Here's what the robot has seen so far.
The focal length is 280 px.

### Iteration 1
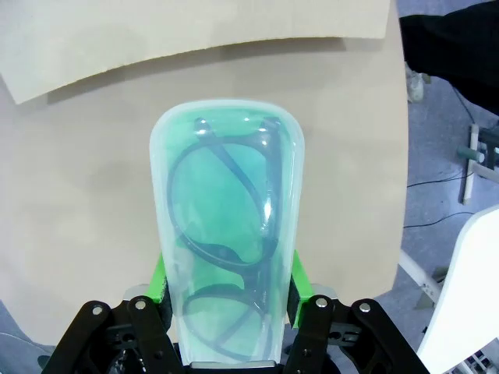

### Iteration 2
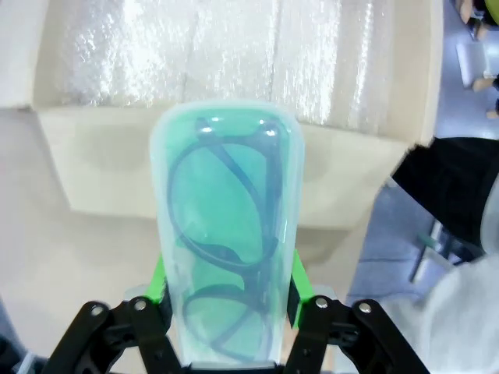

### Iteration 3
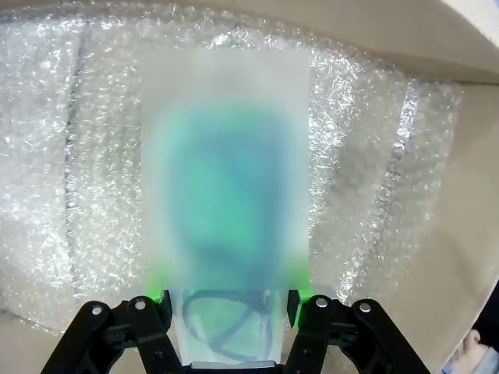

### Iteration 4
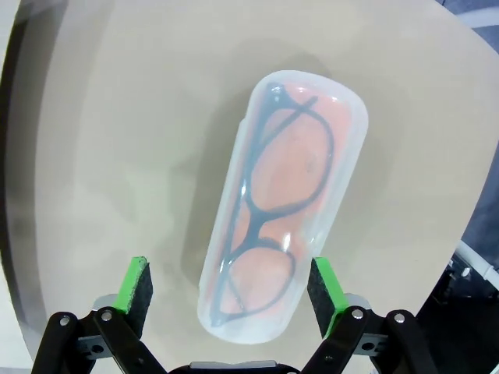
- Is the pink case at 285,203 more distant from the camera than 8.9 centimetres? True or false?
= True
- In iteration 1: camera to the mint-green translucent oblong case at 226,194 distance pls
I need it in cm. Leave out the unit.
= 10.8
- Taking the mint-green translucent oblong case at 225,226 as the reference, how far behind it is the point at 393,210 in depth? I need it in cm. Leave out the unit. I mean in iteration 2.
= 134.7
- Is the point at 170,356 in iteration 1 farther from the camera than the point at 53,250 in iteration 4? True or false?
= False
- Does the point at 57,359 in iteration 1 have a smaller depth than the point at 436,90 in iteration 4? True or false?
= True
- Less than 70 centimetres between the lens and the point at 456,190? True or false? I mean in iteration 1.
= False
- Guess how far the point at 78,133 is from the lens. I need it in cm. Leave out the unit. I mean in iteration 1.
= 23.7
